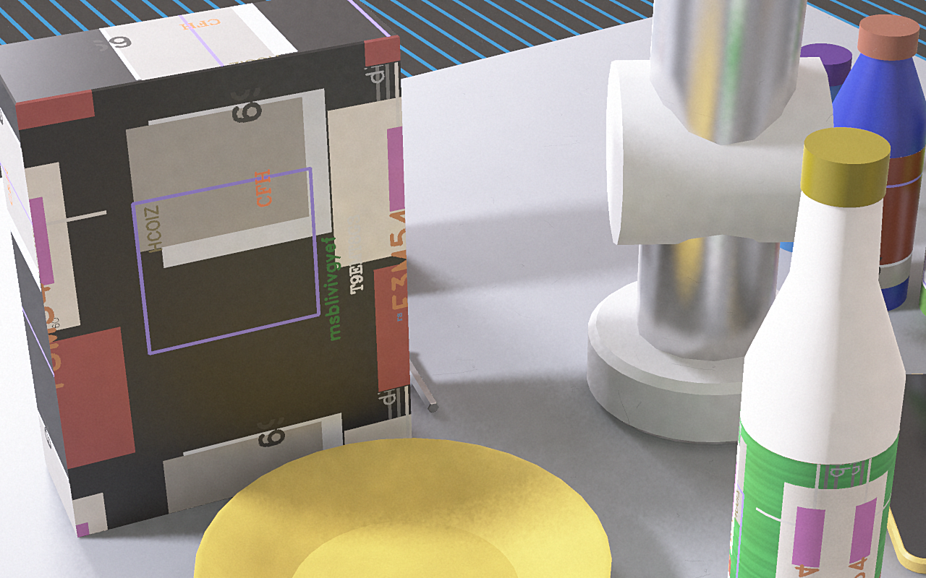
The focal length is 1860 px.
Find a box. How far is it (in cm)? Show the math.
Pixel: (207, 248)
Endpoints: (187, 15), (257, 478)
Span in pixels = √((257 - 187)² + (478 - 15)²) = 468 px
Actual span ≈ 21.6 cm
Depth = focal length × actual span / span in pixels = 1860 × 21.6 / 468 = 85.8 cm
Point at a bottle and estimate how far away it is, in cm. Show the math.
Pixel: (822, 384)
Endpoints: (749, 349), (901, 361)
Span in pixels = √((901 - 749)² + (361 - 349)²) = 152 px
Actual span ≈ 5.6 cm
Depth = focal length × actual span / span in pixels = 1860 × 5.6 / 152 = 68.5 cm
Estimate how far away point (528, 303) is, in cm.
101.7
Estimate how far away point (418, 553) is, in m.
0.821
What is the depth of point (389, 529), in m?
0.837
